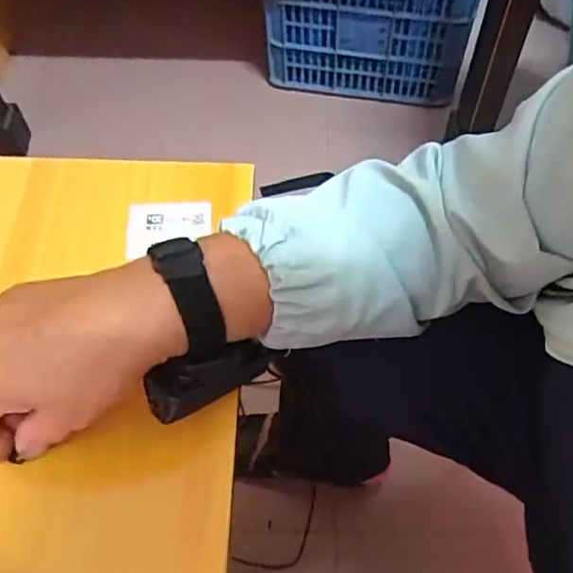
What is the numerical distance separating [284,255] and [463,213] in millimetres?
100

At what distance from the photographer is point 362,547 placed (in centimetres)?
76.1

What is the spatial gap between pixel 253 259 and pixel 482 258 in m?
0.128

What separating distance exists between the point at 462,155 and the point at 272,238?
0.115 m

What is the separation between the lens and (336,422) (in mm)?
783

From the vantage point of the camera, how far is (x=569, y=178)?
263 mm

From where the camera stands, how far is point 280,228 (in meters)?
0.318

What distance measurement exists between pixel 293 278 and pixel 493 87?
95.7cm

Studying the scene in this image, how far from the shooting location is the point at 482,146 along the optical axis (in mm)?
321

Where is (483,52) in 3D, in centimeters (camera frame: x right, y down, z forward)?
(36.1, -41.4, 107.0)

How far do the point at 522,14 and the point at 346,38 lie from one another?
338mm

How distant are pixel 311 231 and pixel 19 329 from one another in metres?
0.153

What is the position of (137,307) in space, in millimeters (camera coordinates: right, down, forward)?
(-72, 12, 295)

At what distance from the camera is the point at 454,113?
1142 millimetres

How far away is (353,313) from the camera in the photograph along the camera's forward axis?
1.068ft

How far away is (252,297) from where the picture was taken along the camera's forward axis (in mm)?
315

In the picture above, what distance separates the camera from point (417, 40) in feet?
3.825

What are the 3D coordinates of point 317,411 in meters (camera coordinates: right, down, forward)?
(0.046, 0.174, 0.782)
